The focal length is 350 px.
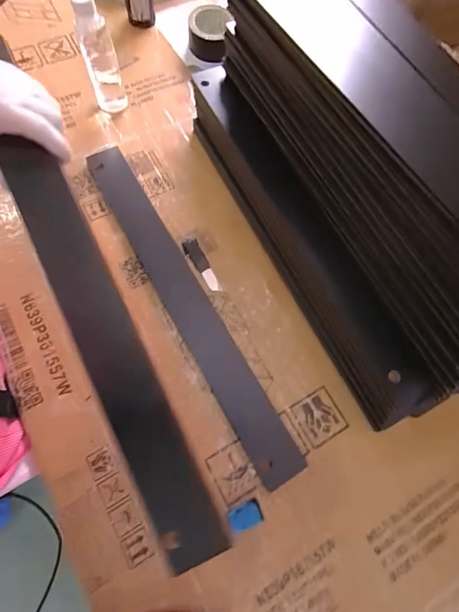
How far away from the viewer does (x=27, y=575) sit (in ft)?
3.425

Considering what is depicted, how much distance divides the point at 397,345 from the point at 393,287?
7.4cm

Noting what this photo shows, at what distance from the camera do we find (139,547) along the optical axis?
43.3cm

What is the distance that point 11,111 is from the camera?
0.338m

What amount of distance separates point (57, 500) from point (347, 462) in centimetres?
37.6

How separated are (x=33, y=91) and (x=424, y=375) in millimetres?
551

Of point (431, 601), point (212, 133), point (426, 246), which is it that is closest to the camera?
point (426, 246)

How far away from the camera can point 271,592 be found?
1.415ft

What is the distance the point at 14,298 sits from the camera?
1.695ft

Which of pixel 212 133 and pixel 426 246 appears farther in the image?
pixel 212 133

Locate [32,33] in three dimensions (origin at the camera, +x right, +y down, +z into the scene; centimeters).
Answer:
(-40.5, -56.3, 68.8)

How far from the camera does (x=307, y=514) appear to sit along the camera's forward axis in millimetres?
461

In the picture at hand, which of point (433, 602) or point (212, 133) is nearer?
point (433, 602)

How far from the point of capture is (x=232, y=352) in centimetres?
76.2

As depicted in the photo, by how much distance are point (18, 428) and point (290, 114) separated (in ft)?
1.868

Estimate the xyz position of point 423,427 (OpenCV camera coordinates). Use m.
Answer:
(0.276, 0.172, 0.503)

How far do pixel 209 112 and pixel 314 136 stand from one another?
216 millimetres

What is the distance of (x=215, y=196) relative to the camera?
615 millimetres

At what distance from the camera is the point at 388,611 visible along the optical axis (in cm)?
42.4

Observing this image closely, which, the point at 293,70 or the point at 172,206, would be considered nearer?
the point at 293,70

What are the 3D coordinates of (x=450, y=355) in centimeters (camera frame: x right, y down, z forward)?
(25.3, 5.5, 40.1)

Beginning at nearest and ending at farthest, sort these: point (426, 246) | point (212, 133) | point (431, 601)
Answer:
point (426, 246)
point (431, 601)
point (212, 133)

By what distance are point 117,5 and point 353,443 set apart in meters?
0.973
